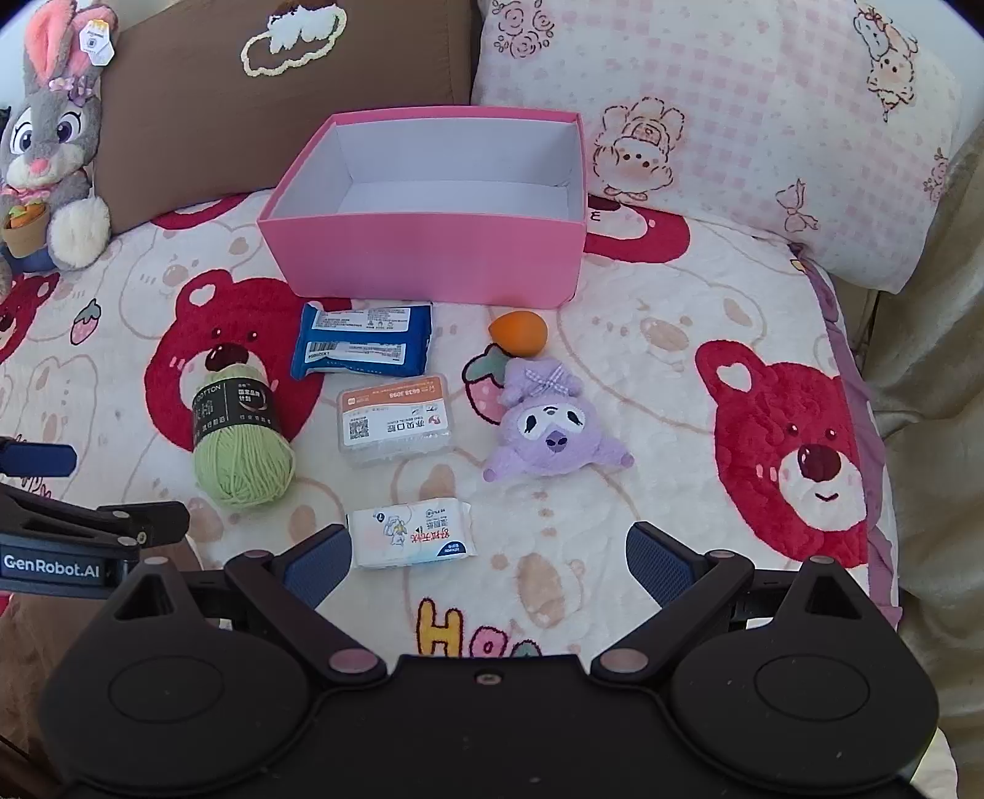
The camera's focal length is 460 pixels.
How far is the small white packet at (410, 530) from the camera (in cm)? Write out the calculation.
Real span ≈ 4.2 cm
Edges: (407, 504), (414, 563)
Span in pixels = sqrt((414 - 407)^2 + (563 - 504)^2) = 59 px
Depth = focal length * real span / span in pixels = 460 * 4.2 / 59 = 32.7 cm
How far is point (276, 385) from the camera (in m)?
0.389
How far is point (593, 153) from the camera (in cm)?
44.3
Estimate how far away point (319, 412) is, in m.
0.379
